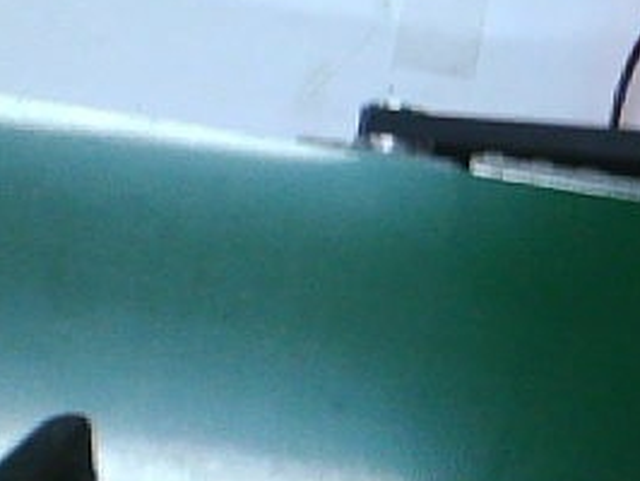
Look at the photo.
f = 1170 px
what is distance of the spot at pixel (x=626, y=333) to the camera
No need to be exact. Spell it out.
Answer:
Thirty centimetres.
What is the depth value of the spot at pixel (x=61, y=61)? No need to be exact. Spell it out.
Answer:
Forty-two centimetres.
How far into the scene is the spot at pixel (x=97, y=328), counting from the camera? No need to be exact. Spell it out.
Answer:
Thirty-two centimetres.
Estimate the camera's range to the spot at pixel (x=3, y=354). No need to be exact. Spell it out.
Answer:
Thirty-two centimetres.
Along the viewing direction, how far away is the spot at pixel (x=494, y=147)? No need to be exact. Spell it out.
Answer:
Thirty-three centimetres.
